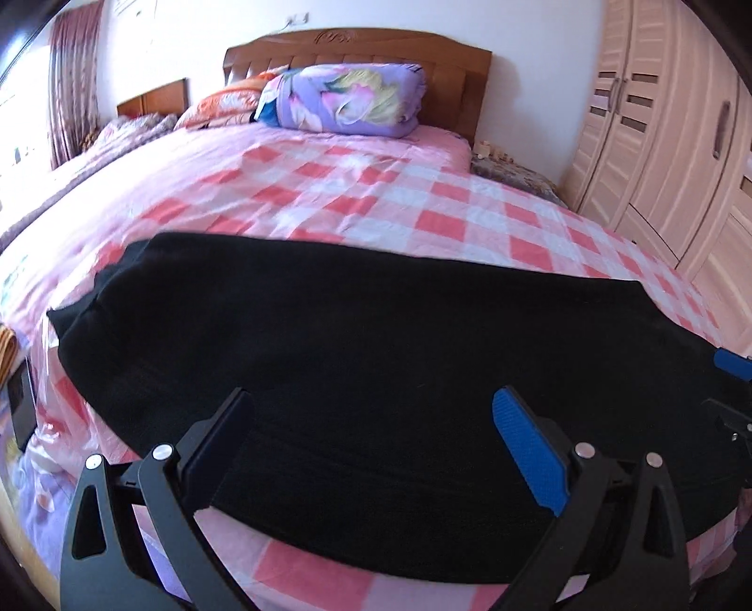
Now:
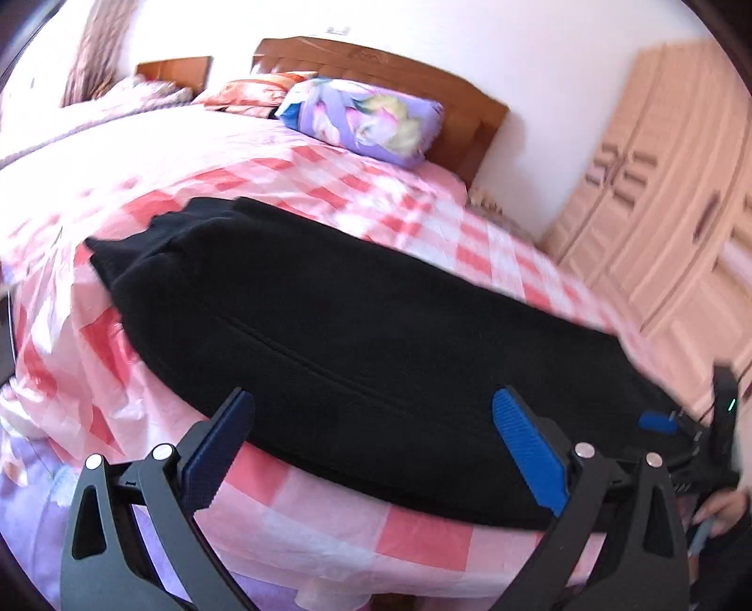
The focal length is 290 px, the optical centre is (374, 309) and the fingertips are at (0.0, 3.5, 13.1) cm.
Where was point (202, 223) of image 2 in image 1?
[118, 273]
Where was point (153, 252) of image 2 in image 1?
[82, 313]
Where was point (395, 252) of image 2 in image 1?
[323, 245]
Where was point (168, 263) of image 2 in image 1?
[91, 323]
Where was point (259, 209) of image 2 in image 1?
[170, 241]
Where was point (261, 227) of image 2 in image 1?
[170, 262]
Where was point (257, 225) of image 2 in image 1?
[167, 261]
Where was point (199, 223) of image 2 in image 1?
[115, 275]
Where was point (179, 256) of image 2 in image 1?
[99, 313]
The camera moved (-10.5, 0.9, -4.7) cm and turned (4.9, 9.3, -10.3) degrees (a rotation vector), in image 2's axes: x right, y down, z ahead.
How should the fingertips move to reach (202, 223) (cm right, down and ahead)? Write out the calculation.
Match in image 1: (118, 273)
Lens distortion: too large to triangulate
Estimated depth ≈ 19.0 cm
Right of the camera ≈ -13.4 cm
Down from the camera ≈ -6.7 cm
Offset = (right, down, depth) − fingertips = (-13.4, -6.7, 19.0) − (0.0, 3.5, 13.1) = (-13.4, -10.2, 5.9) cm
Between the fingers? no
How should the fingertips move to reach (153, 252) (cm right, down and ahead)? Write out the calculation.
Match in image 1: (82, 313)
Lens distortion: too large to triangulate
Estimated depth ≈ 15.9 cm
Right of the camera ≈ -15.7 cm
Down from the camera ≈ -4.0 cm
Offset = (right, down, depth) − fingertips = (-15.7, -4.0, 15.9) − (0.0, 3.5, 13.1) = (-15.7, -7.5, 2.8) cm
Between the fingers? no
